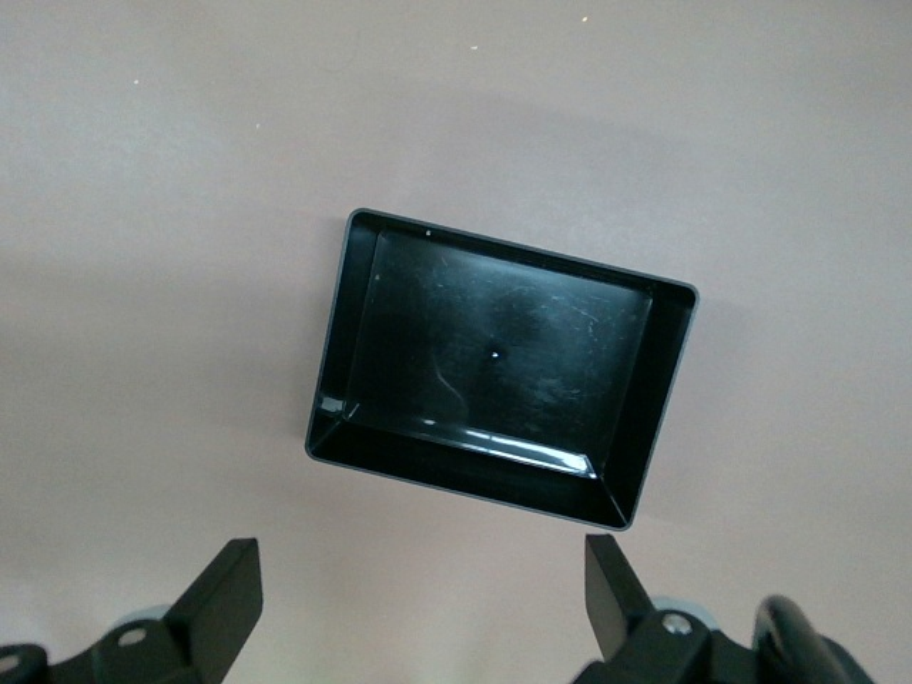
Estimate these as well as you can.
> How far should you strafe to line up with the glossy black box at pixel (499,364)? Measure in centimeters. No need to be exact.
It comes to 6 centimeters right.
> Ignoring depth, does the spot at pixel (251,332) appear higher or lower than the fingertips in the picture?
In the picture, the spot at pixel (251,332) appears higher than the fingertips.
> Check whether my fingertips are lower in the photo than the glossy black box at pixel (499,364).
Yes.
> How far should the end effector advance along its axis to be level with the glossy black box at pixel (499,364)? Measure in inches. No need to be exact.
17 inches or so.
